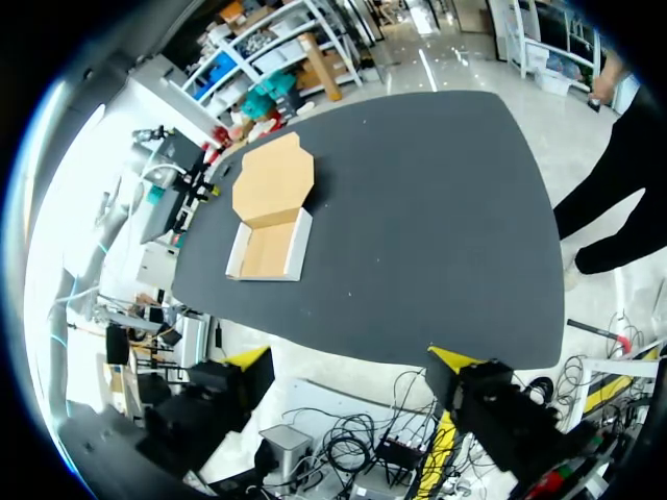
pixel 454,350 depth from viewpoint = 27.1cm
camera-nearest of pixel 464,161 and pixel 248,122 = Pixel 464,161
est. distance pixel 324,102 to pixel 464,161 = 254.0cm
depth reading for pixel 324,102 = 207.3cm
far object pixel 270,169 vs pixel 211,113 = Pixel 211,113
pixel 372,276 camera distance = 35.8cm
